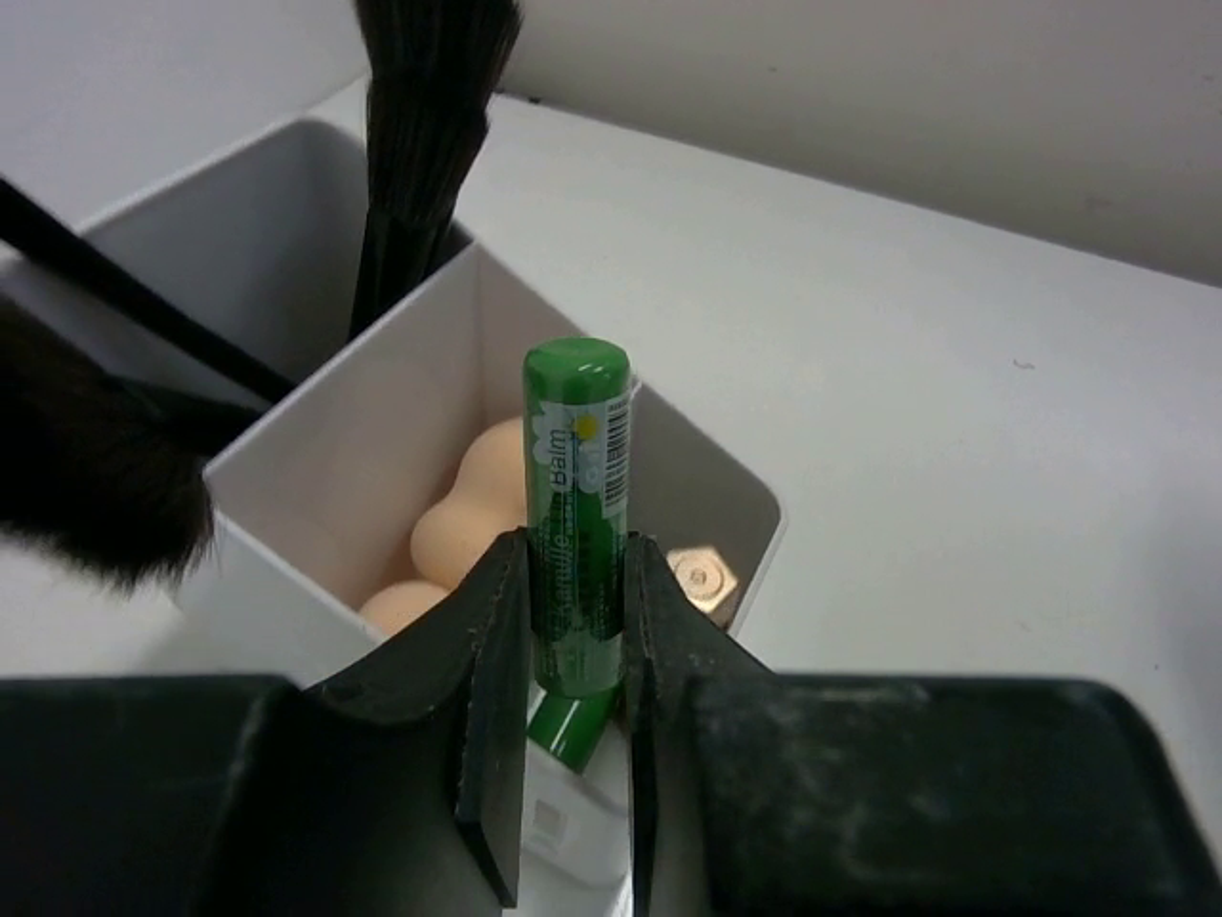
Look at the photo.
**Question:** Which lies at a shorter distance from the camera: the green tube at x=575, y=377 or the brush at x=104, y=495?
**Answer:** the brush

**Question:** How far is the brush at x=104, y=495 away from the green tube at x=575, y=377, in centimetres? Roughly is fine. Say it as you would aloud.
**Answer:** seven centimetres

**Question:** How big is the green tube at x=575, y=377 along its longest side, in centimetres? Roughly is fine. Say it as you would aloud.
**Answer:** seven centimetres

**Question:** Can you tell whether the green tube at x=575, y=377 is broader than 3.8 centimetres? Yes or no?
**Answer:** no

